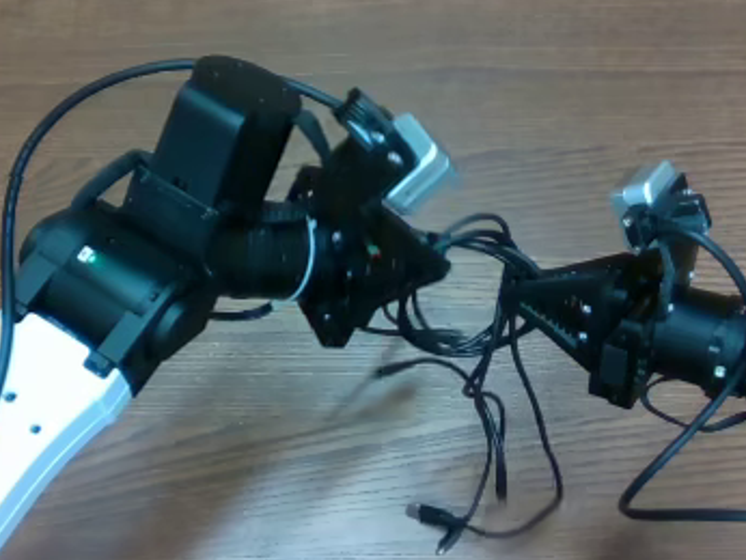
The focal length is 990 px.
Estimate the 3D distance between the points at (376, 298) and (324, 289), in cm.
5.3
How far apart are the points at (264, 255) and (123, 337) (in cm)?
11.9
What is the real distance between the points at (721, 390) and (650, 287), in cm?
7.2
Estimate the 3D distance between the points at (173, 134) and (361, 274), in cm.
13.5
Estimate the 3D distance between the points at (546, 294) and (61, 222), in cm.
32.6
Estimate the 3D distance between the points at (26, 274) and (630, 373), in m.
0.349
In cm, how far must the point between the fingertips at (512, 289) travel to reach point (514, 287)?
0.9
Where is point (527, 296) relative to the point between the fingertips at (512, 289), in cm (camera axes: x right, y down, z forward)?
0.7, 0.4, -1.4
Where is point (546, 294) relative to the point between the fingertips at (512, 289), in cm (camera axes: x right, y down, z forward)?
1.6, 0.3, -2.7
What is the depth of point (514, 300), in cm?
65.6
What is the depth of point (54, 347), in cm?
43.4
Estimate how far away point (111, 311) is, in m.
0.440
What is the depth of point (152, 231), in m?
0.493
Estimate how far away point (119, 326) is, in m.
0.437
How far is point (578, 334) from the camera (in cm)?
63.8
